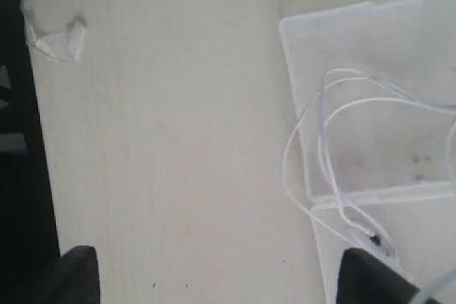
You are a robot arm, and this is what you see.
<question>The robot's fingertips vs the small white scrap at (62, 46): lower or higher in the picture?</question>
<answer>The robot's fingertips are lower in the picture.</answer>
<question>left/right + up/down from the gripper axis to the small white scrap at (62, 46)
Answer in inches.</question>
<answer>Aligning the claw with the small white scrap at (62, 46) in the gripper's own frame takes 3.6 inches left and 1.9 inches up.</answer>
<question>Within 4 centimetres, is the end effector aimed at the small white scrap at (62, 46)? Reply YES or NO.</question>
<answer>NO</answer>
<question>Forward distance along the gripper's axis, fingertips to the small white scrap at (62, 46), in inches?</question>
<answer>Ignoring sideways offset, the small white scrap at (62, 46) is ahead of the fingertips along the tool axis by 6.5 inches.</answer>
